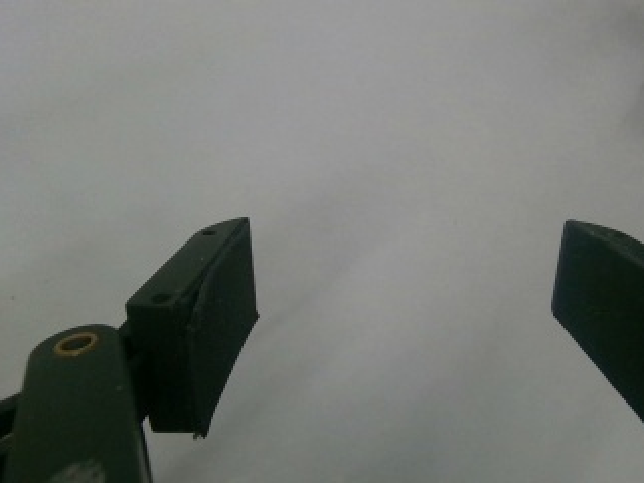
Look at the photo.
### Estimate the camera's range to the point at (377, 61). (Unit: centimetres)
approx. 21.7 centimetres

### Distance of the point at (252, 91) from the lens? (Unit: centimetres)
approx. 19.4 centimetres

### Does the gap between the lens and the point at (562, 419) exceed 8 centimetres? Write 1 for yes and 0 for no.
1

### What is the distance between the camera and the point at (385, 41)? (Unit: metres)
approx. 0.224 metres

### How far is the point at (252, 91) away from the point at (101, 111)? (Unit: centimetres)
approx. 6.0 centimetres

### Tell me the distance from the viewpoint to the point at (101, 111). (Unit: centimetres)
approx. 17.5 centimetres

